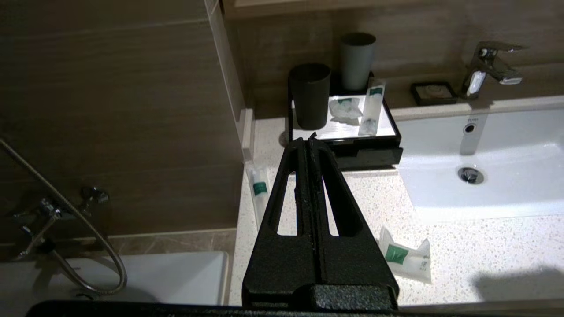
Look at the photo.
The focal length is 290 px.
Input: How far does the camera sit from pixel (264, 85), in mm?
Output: The camera is 750 mm from pixel (264, 85).
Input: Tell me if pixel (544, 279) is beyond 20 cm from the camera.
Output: yes
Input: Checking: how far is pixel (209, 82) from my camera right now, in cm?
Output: 48 cm or so.
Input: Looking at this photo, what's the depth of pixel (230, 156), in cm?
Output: It's roughly 61 cm from the lens.
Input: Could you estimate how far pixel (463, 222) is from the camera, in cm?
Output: Roughly 47 cm.
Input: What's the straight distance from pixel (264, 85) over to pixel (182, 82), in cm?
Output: It's about 30 cm.
